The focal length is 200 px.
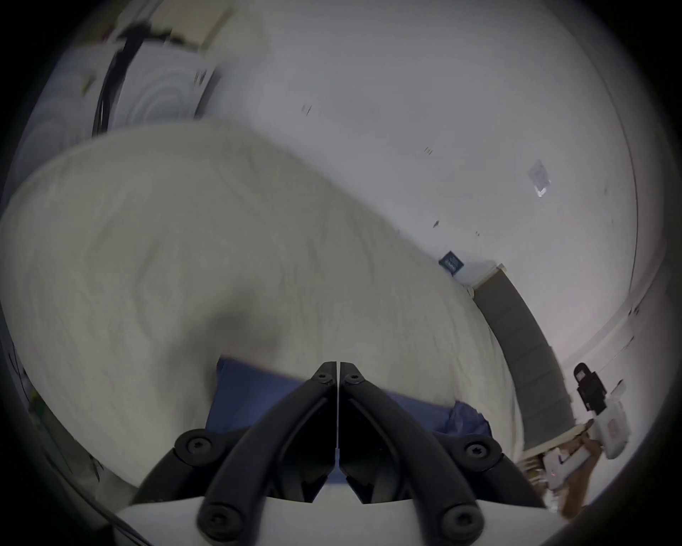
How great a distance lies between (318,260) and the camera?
17.72 inches

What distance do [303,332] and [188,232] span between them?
0.869 feet

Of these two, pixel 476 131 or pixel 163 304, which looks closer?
pixel 163 304

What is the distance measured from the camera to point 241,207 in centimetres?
40.2

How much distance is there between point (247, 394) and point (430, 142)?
120.9 cm

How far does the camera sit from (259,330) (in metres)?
0.27

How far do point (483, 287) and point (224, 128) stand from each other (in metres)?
1.78

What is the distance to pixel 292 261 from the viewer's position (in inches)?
15.67

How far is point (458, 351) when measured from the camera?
1.972 feet

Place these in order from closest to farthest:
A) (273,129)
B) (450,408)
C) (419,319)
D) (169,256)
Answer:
(169,256) → (450,408) → (419,319) → (273,129)

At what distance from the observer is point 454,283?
3.759 ft

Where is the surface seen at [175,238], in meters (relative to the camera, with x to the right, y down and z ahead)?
(-0.273, -0.059, 0.257)

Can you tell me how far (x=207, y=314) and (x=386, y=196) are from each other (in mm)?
1059

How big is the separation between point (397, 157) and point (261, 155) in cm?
68.1

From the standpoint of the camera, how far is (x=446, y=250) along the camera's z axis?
1218 mm

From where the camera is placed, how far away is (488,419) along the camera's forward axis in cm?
45.9

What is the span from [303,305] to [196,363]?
7.87 inches

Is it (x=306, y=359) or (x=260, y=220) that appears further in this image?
(x=260, y=220)

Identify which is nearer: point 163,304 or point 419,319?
point 163,304

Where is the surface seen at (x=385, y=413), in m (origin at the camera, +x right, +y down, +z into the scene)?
(0.016, 0.051, 0.061)

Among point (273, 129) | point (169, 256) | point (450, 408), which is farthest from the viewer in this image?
point (273, 129)

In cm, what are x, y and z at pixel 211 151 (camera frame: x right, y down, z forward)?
(-40.6, -38.6, 47.4)

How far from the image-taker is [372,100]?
76.1 centimetres
